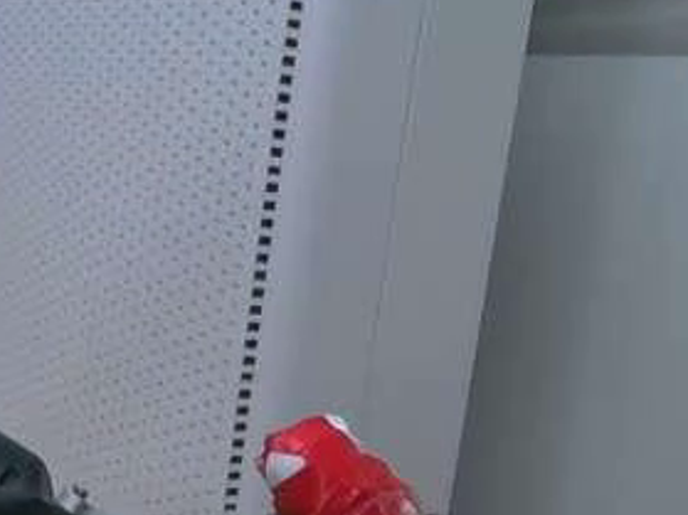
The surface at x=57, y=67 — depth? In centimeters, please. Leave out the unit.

97.1

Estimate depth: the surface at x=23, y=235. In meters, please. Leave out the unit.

1.012

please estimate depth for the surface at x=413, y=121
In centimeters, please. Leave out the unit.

82.1

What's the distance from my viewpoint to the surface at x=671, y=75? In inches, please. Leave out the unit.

42.5

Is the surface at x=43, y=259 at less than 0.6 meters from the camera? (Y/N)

N

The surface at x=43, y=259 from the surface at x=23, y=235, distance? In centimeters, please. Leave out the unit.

4.7

